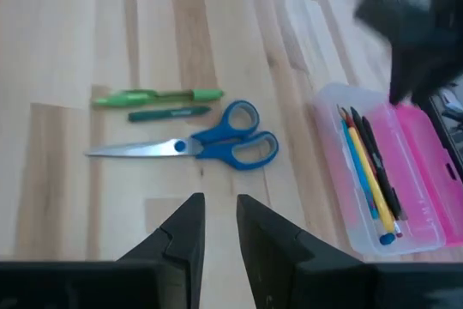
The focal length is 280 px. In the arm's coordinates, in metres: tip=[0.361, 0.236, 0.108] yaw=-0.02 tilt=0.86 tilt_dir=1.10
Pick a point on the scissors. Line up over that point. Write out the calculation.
Scissors: at (216, 142)
Where the gripper would land: (136, 236)
Gap right in the picture: about 0.073 m
Gap up in the picture: about 0.093 m
Picture right, in the arm's axes = (cos(yaw), sin(yaw)) = (cos(-0.02), sin(-0.02)) = (1.000, -0.020)
Picture up, in the arm's axes = (-sin(yaw), cos(yaw)) = (0.020, 1.000)
Move = gap right * picture right + gap up * picture up = 0.073 * (1.000, -0.020) + 0.093 * (0.020, 1.000) = (0.075, 0.092) m
New position = tip + move = (0.361, 0.236) + (0.075, 0.092) = (0.436, 0.328) m
Length of the move = sqrt(0.075^2 + 0.092^2) = 0.119 m
Lined up before the move (within 0.02 m)? 0.119 >= 0.02, so no
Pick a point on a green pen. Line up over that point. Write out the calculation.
Green pen: at (129, 98)
Where the gripper would land: (136, 236)
Gap right in the picture: about -0.016 m
Gap up in the picture: about 0.118 m
Picture right, in the arm's axes = (cos(yaw), sin(yaw)) = (cos(-0.02), sin(-0.02)) = (1.000, -0.020)
Picture up, in the arm's axes = (-sin(yaw), cos(yaw)) = (0.020, 1.000)
Move = gap right * picture right + gap up * picture up = -0.016 * (1.000, -0.020) + 0.118 * (0.020, 1.000) = (-0.014, 0.118) m
New position = tip + move = (0.361, 0.236) + (-0.014, 0.118) = (0.347, 0.354) m
Length of the move = sqrt((-0.014)^2 + 0.118^2) = 0.119 m
Lined up before the move (within 0.02 m)? 0.119 >= 0.02, so no
